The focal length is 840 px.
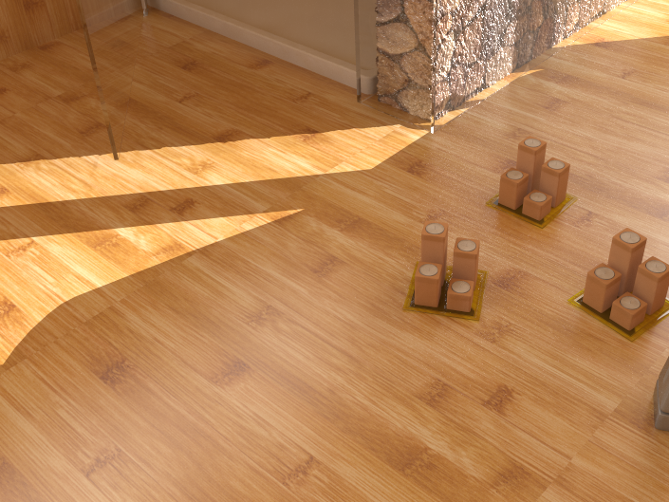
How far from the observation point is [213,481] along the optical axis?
1.29 m

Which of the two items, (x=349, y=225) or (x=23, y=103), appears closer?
(x=349, y=225)

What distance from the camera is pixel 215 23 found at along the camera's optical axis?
2.54 m

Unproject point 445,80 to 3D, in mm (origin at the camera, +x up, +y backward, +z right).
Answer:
(406, -1987, 264)

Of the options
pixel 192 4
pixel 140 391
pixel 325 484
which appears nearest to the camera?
pixel 325 484

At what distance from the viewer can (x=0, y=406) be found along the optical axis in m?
1.43

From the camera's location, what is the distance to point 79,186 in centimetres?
194

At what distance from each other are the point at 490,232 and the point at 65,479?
935mm

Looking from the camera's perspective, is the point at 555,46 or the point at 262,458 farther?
the point at 555,46

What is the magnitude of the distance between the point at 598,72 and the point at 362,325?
114cm

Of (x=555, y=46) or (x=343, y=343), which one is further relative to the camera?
(x=555, y=46)

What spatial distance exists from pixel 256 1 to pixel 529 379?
1738mm

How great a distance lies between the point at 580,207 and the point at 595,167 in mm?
164

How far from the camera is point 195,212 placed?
184cm

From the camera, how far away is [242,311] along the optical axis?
1582 millimetres

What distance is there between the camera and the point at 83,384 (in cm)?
146

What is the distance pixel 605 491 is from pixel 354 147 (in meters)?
1.03

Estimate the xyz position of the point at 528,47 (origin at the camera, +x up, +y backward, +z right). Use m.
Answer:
(0.54, -2.22, 0.51)

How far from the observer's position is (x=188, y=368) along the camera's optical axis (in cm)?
148

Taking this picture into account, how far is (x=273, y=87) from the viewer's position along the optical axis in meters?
2.27

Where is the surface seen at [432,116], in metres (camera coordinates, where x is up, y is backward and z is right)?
(0.32, -2.02, 0.24)

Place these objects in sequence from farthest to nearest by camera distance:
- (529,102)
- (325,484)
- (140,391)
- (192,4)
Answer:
(192,4), (529,102), (140,391), (325,484)

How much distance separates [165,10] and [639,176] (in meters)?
1.61
